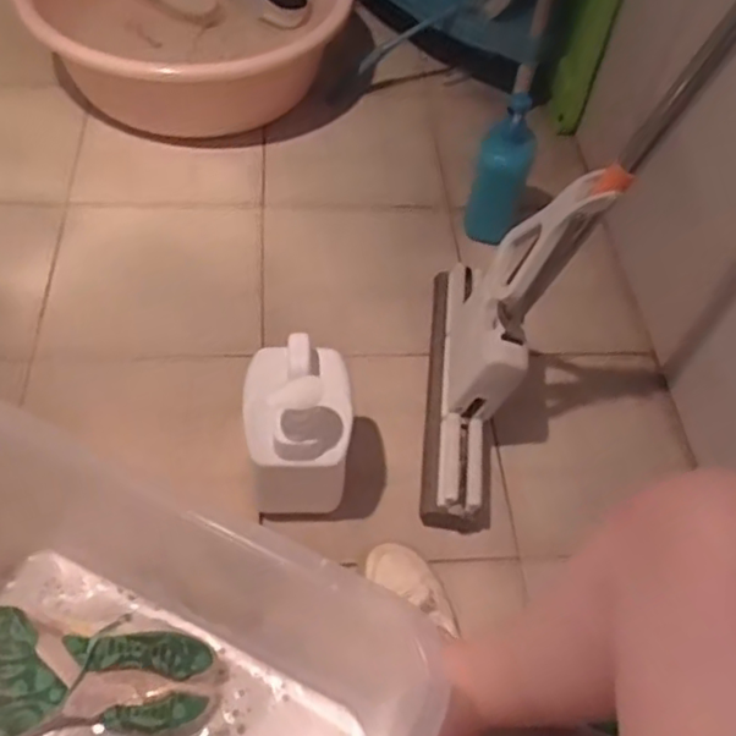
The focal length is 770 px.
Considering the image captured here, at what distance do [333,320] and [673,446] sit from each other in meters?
0.475

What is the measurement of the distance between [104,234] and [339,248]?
0.353m

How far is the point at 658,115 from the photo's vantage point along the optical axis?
67.3 centimetres

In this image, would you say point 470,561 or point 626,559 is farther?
point 470,561

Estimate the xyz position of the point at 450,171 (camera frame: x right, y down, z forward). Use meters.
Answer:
(0.140, -0.332, 1.308)

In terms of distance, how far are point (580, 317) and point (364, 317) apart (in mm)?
295

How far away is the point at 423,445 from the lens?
3.113 feet

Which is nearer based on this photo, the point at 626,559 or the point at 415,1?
the point at 626,559

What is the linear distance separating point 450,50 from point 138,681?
1.149 meters

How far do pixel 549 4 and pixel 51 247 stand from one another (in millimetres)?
862

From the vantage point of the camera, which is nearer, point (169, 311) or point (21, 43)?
point (169, 311)

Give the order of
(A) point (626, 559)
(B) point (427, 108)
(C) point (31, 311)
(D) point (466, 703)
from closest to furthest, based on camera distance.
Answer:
(A) point (626, 559), (D) point (466, 703), (C) point (31, 311), (B) point (427, 108)

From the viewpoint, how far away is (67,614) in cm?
74.5

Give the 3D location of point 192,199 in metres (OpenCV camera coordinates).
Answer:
(-0.276, -0.264, 1.214)

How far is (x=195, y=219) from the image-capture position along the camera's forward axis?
46.83 inches

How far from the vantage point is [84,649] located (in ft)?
2.231

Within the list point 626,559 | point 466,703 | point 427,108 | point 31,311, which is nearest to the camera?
point 626,559

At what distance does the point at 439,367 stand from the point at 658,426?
0.284 metres

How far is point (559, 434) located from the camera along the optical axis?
998mm

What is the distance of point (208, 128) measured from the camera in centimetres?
128.5

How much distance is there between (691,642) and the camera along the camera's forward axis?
407 mm

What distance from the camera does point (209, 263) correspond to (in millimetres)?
1140

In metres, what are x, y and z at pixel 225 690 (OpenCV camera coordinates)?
(-0.134, 0.303, 0.725)
